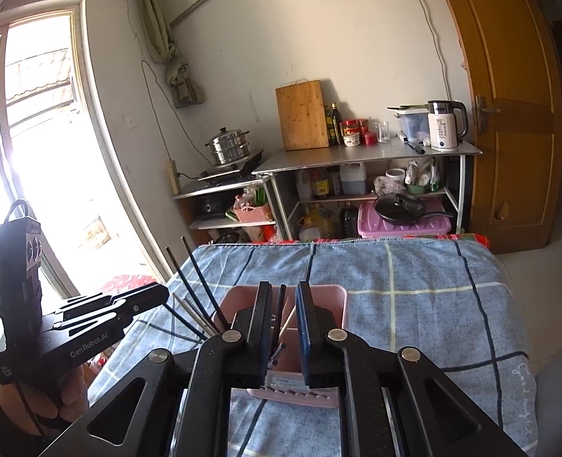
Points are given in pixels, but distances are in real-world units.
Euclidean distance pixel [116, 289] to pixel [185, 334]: 215.7 centimetres.
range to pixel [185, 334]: 41.2 centimetres.
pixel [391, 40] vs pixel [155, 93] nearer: Pixel [391, 40].
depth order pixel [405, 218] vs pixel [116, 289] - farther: Pixel [116, 289].
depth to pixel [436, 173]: 120.2 centimetres.
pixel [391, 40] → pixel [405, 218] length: 109.6 centimetres.
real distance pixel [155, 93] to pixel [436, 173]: 190.8 centimetres.
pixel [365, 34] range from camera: 102.4 centimetres.
